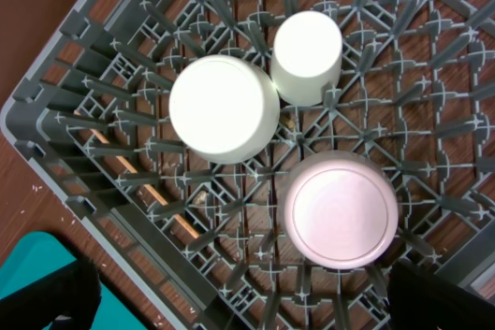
[INFO] the grey rack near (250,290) L-R distance from jaws: 0.3 in to the right
[INFO] the cup near (225,104) offset from the gripper tips along pointing direction: 8.7 in
[INFO] pre-approach end effector alignment for the cup near (225,104): 0.7 in to the left; 0.0 in up
[INFO] fingertip plane to the grey rack: 7.9 in
